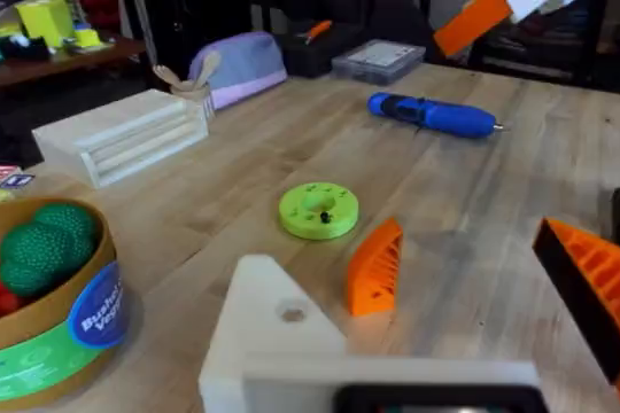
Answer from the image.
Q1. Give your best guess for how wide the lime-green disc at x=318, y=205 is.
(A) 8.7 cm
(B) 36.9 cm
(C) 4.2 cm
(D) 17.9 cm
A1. A

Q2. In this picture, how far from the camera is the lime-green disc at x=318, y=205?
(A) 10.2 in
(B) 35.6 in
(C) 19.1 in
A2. C

